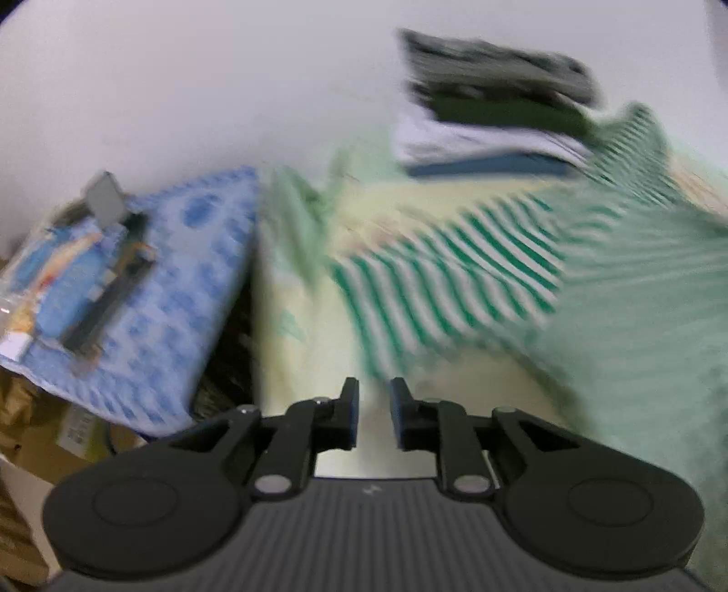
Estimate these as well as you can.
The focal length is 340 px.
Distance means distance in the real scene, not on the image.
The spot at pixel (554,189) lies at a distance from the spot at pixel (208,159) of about 59 centimetres.
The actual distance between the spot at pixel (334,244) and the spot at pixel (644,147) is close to 43 centimetres.
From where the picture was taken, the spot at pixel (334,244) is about 31 centimetres away.
